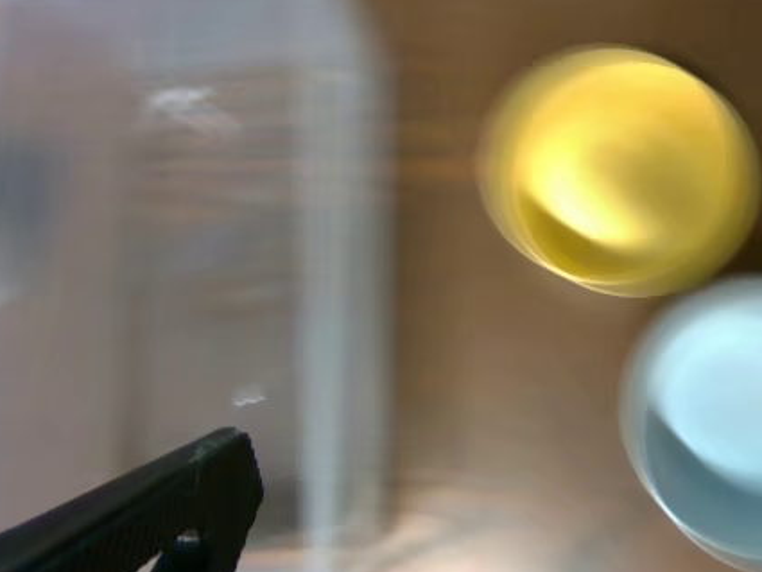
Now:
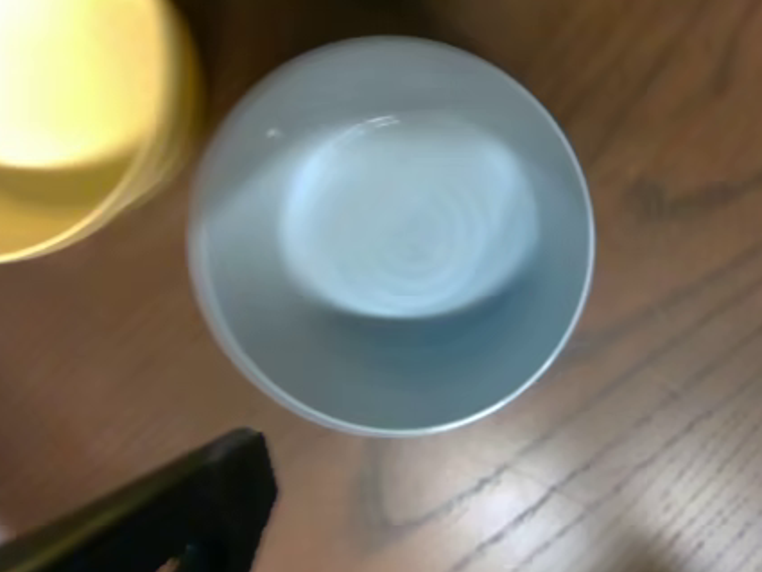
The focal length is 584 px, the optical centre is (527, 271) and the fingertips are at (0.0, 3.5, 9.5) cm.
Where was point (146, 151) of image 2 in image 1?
[656, 269]
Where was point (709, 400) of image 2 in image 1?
out of view
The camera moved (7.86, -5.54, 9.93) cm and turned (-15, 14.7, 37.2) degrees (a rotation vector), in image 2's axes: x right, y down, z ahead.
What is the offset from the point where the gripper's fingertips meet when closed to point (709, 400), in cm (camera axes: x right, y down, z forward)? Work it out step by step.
Match in image 1: out of view, so can't triangulate
Depth ≈ 23.7 cm
Right of the camera = (x − centre x) × depth / focal length = (709 − 527) × 23.7 / 584 = 7.4 cm
Down from the camera = (y − centre y) × depth / focal length = (400 − 271) × 23.7 / 584 = 5.2 cm
From the fingertips = (right, down, depth) − fingertips = (7.4, 5.2, 23.7) − (0.0, 3.5, 9.5) = (7.4, 1.7, 14.2) cm
Between the fingers? no
